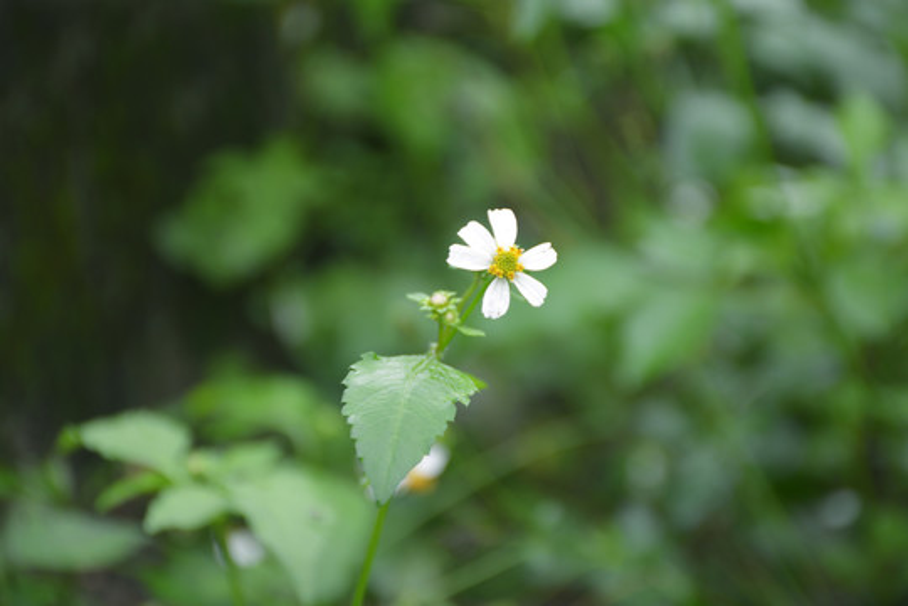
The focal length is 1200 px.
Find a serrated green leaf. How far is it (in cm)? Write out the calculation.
Location: (401, 413)
Edges: (365, 473), (431, 357)
Size in pixels = √((431 - 365)² + (473 - 357)²) = 133 px
True size ≈ 3.5 cm
Distance = focal length × true size / size in pixels = 1200 × 3.5 / 133 = 31.6 cm
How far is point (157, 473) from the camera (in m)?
0.404
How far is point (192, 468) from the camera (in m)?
0.412
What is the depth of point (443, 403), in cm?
32.2
